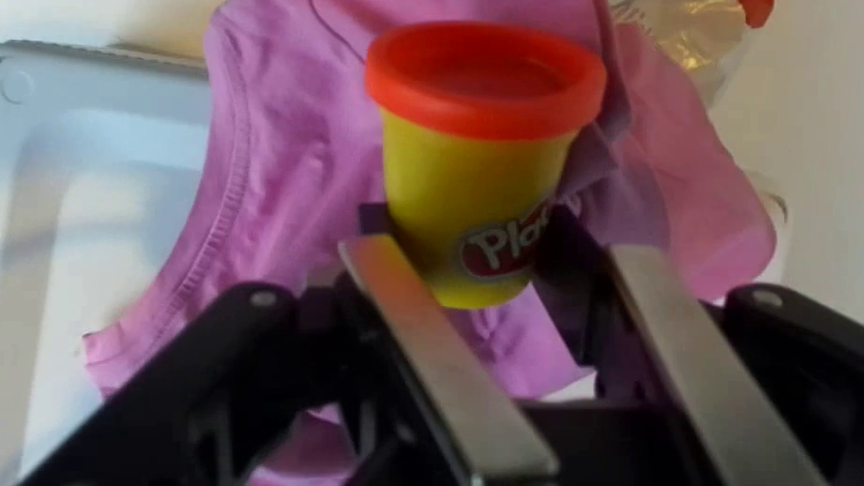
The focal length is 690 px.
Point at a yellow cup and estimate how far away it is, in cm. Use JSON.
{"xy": [461, 174], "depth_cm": 13.7}
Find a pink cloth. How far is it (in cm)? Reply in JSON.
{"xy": [640, 201], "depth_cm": 16.8}
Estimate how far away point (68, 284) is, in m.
0.30
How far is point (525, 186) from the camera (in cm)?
13.9
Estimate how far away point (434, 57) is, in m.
0.15
